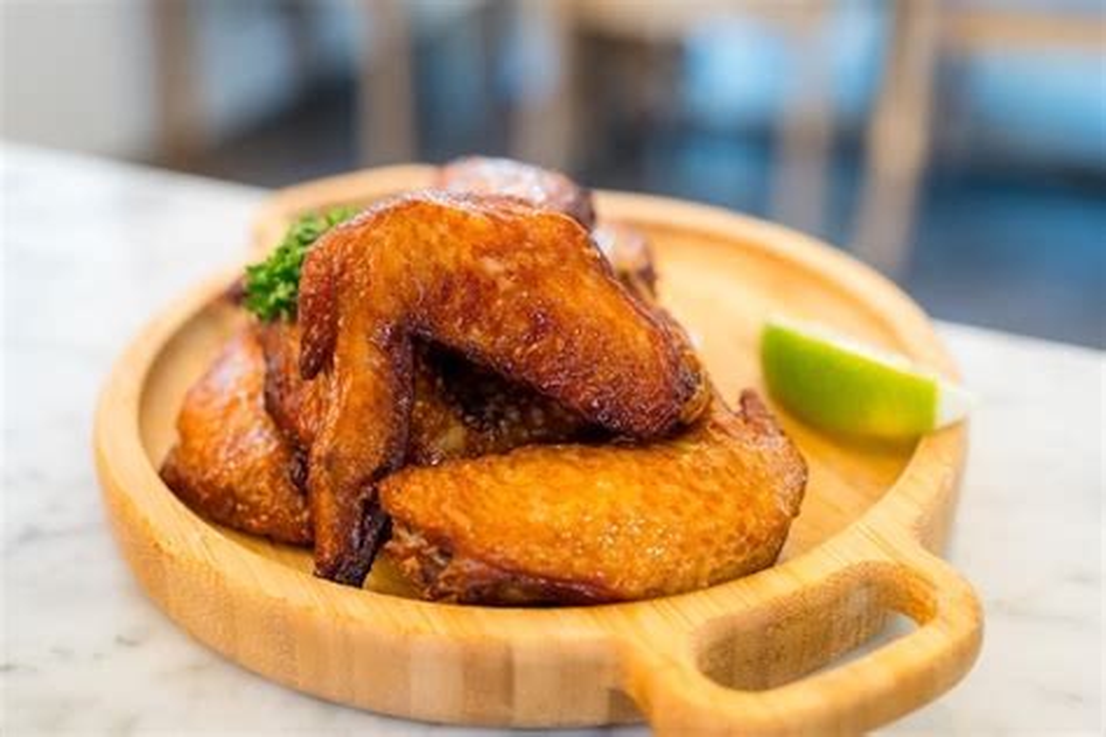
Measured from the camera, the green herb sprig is 55 cm away.
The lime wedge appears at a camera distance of 57 cm.
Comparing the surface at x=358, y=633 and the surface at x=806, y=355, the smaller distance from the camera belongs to the surface at x=358, y=633.
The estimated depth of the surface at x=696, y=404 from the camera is 51 cm.
